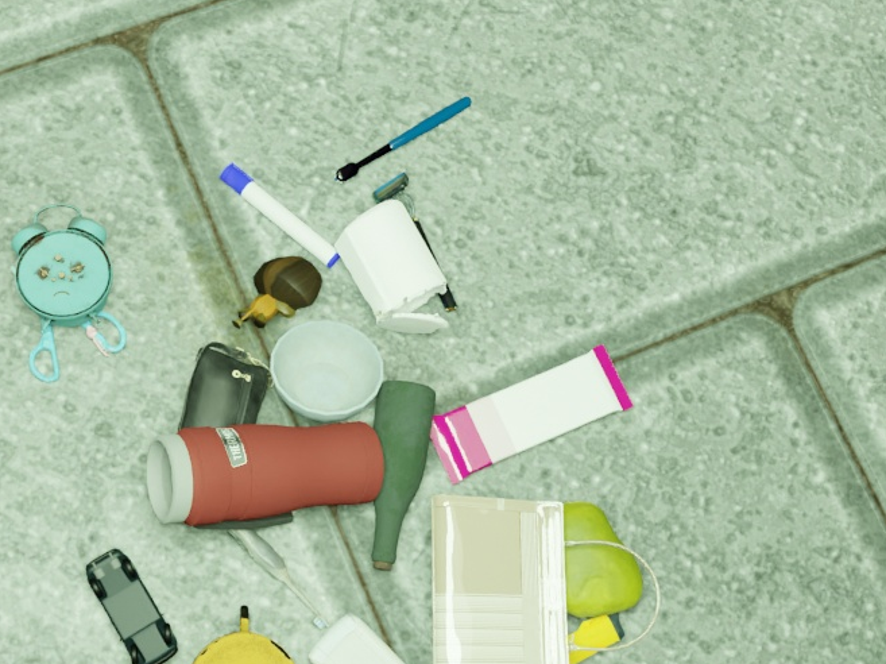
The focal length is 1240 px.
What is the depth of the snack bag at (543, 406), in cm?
119.4
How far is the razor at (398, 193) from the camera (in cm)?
122.4
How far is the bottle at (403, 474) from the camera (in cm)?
115.1
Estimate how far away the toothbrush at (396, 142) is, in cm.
124.9
